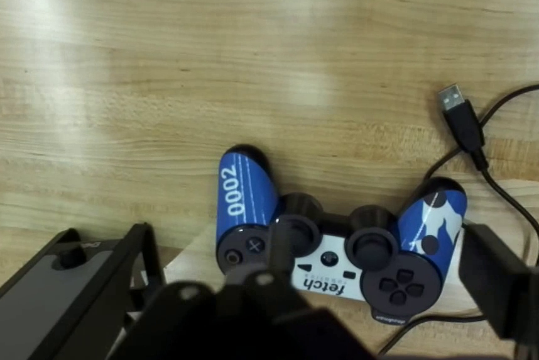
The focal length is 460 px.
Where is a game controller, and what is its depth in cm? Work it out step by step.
Position in the image: (373, 255)
Endpoints: (216, 217), (451, 256)
Size in pixels = √((451 - 216)² + (256 - 217)²) = 238 px
True size ≈ 13.9 cm
Depth = focal length × true size / size in pixels = 460 × 13.9 / 238 = 26.9 cm
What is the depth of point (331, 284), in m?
0.284
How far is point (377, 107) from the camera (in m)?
0.289
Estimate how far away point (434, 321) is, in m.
0.332
